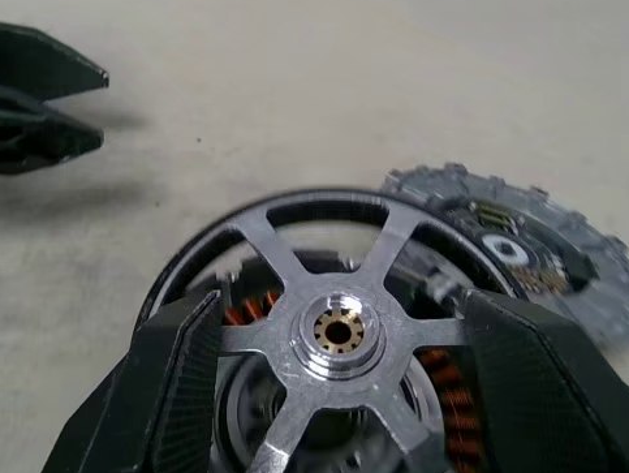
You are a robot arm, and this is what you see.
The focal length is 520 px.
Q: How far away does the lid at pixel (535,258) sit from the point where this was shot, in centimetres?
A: 16.5 centimetres, roughly.
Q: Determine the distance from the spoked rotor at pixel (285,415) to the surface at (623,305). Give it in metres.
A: Approximately 0.114 metres.
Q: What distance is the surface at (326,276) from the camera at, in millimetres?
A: It's roughly 104 millimetres from the lens.
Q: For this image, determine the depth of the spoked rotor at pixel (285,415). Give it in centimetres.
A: The depth is 9.2 centimetres.
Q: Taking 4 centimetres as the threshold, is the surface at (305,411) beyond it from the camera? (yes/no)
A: yes
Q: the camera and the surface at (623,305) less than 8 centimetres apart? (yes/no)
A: no
